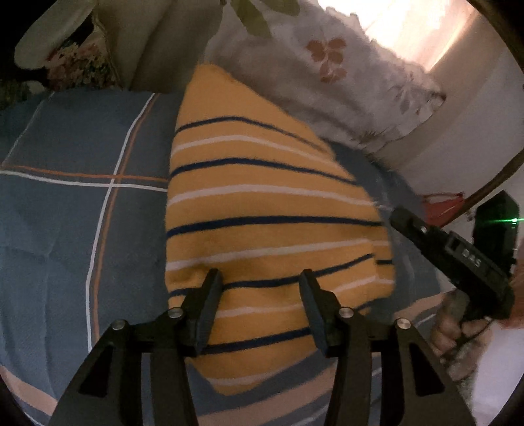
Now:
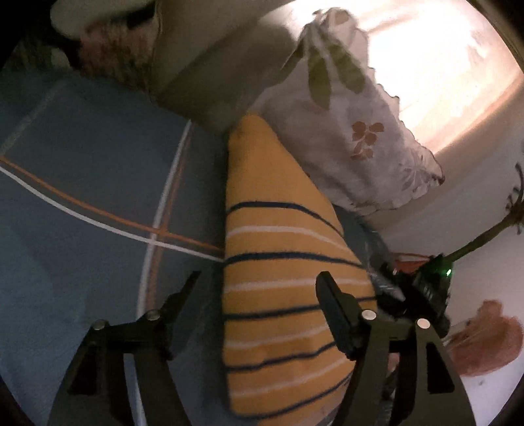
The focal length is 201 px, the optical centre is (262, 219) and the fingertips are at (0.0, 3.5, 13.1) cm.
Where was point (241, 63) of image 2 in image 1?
[185, 31]
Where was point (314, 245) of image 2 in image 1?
[263, 152]
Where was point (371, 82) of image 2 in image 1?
[306, 1]
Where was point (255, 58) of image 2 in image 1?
[195, 23]
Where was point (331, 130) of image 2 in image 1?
[287, 57]
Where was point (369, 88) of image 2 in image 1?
[306, 7]
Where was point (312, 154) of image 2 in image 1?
[280, 87]
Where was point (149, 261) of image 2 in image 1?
[107, 200]
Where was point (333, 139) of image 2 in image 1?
[293, 66]
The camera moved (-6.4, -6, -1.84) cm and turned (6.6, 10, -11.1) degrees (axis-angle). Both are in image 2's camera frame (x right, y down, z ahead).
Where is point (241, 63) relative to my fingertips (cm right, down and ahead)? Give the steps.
Match in image 1: (185, 31)
Lens distortion: too large to triangulate
Depth by eye ≈ 20.5 cm
Right of the camera ≈ -2.8 cm
Down from the camera ≈ -20.5 cm
Offset = (right, down, depth) - fingertips = (-2.8, -20.5, 20.5) - (0.0, 3.5, 13.1) = (-2.8, -24.0, 7.4) cm
If I closed now, would that point be between the fingertips? no
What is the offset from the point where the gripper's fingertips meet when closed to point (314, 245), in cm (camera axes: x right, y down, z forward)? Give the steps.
Match in image 1: (263, 152)
Lens distortion: small
With the camera's turn undone = (263, 152) rotated by (-6.6, -10, 11.1) degrees = (239, 174)
Parallax in x = 239 - 314 = -75 px
Pixels from centre = 239 - 262 = -23 px
Depth = (focal length × move right - pixels from centre × move ahead) / parallax = (201 × (-6.4) - (-23) × (-1.84)) / (-75) = (-1286.4 - 42.32) / (-75) = -1328.72 / (-75) = 17.7 cm
Right of the camera ≈ 4.7 cm
Down from the camera ≈ 2.4 cm
Offset = (right, down, depth) - fingertips = (4.7, 2.4, 17.7) - (0.0, 3.5, 13.1) = (4.7, -1.1, 4.6) cm
If I closed now, would that point be between the fingertips? no
